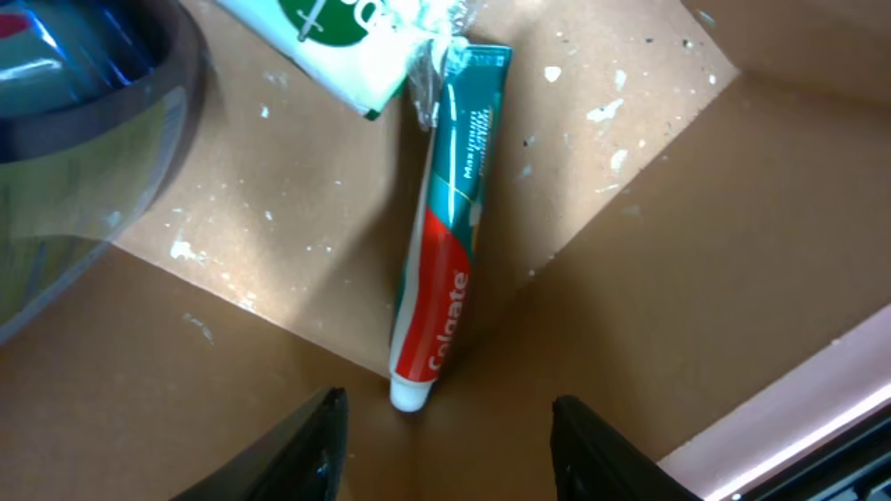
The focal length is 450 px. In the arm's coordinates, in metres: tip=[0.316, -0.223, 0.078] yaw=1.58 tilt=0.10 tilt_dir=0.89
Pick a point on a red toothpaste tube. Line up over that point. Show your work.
Red toothpaste tube: at (453, 195)
Spot straight below the gripper: (431, 261)
Gap right in the image ≈ 0.006 m
Gap up in the image ≈ 0.023 m
Image right, in the arm's axes = (cos(yaw), sin(yaw)) = (cos(1.58), sin(1.58)) = (-0.009, 1.000)
Image up, in the arm's axes = (-sin(yaw), cos(yaw)) = (-1.000, -0.009)
Move = gap right × image right + gap up × image up = 0.006 × (-0.009, 1.000) + 0.023 × (-1.000, -0.009) = (-0.023, 0.006) m
Target = tip + move = (0.316, -0.223) + (-0.023, 0.006) = (0.293, -0.217) m
Length of the move = √((-0.023)² + 0.006²) = 0.024 m
Lined up already (within 0.02 m)? 0.024 ≥ 0.02, so no
